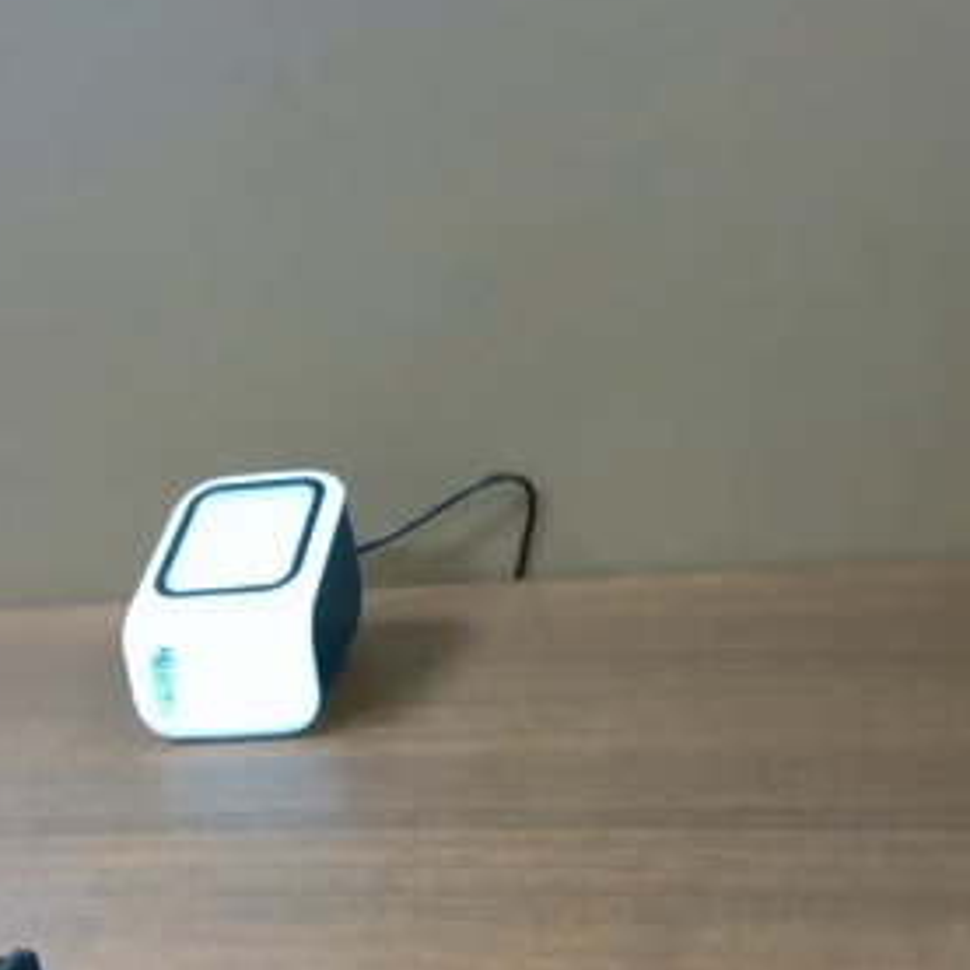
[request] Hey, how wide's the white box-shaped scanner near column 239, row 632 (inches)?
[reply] It's about 4in across.
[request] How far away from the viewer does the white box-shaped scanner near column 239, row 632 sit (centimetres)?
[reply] I'd say 50cm.
